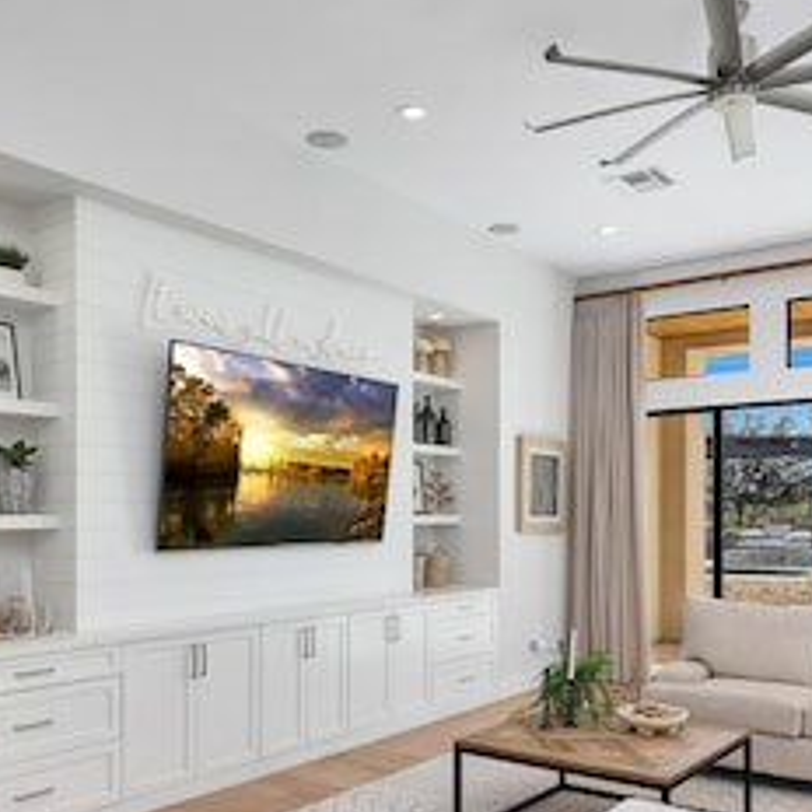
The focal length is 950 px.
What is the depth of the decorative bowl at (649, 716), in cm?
389.8
